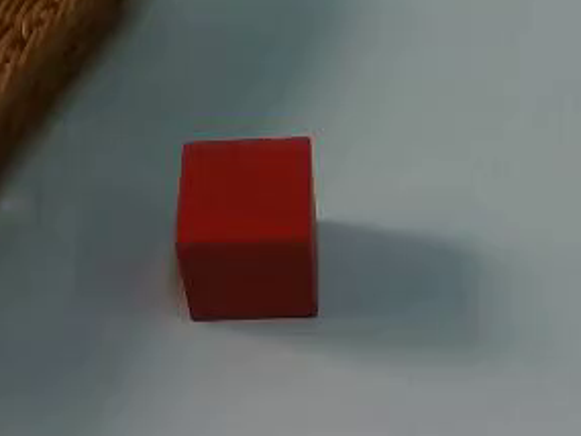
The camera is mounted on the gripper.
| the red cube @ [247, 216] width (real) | 5 centimetres. |
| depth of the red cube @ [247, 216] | 44 centimetres. |
